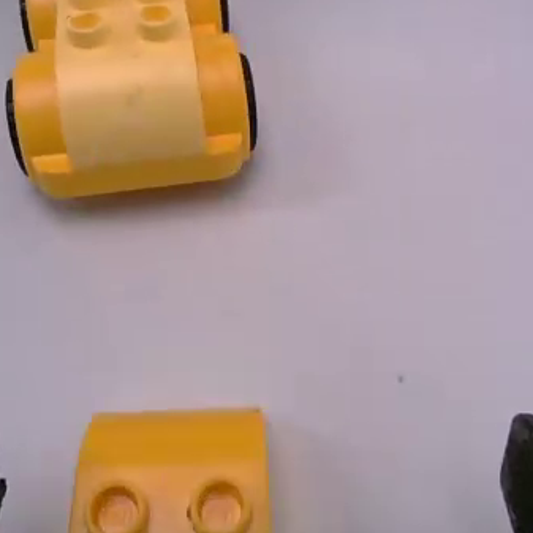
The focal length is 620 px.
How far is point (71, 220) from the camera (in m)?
0.16
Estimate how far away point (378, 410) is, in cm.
12.8
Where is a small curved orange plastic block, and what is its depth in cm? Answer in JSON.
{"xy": [174, 445], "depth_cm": 10.1}
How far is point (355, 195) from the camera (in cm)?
16.6
